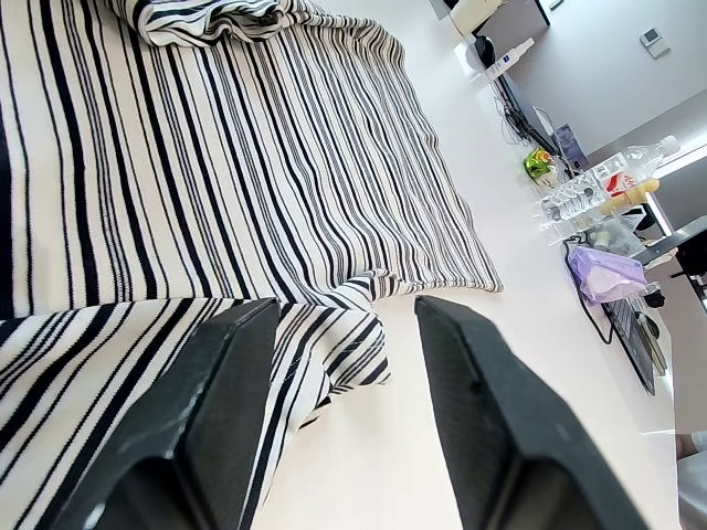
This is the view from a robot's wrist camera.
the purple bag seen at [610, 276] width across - 118 millimeters
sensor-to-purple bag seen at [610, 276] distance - 594 millimeters
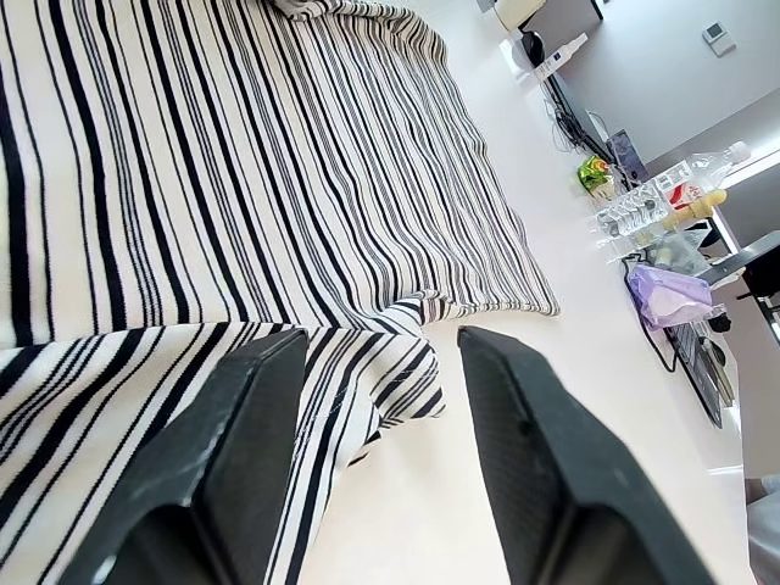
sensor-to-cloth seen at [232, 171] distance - 157 millimeters
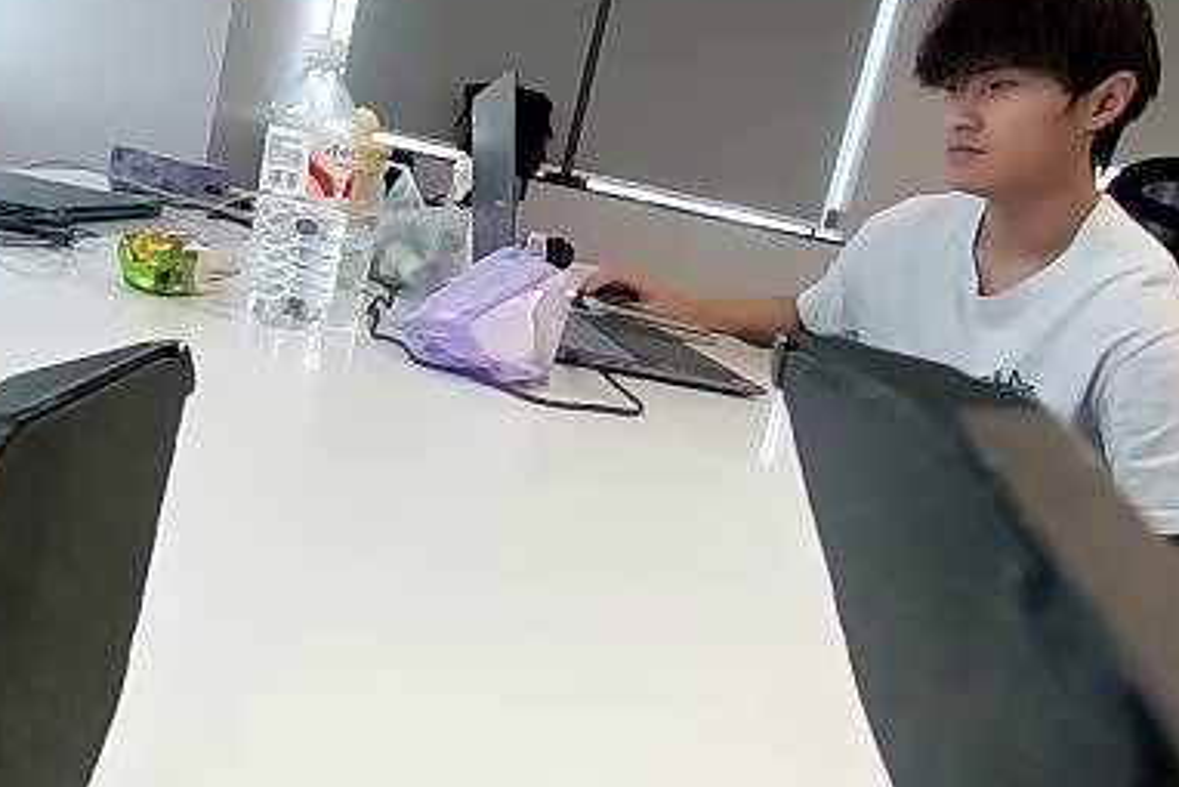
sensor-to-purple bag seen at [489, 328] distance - 664 millimeters
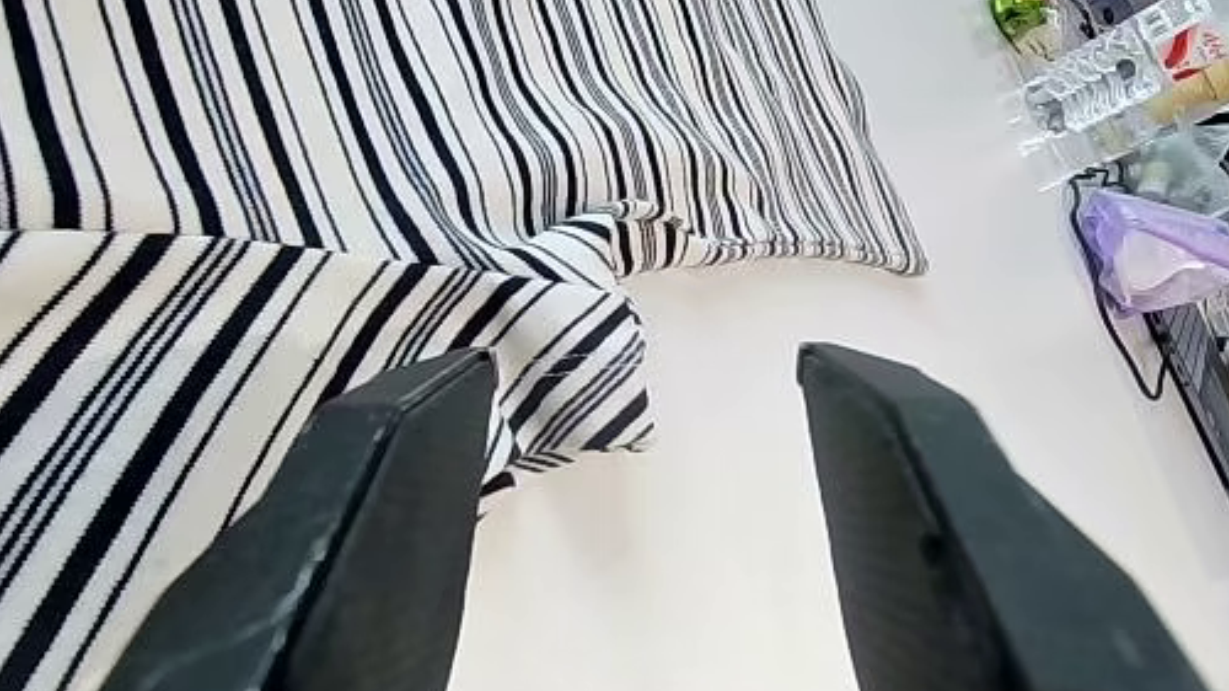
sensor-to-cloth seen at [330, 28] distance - 162 millimeters
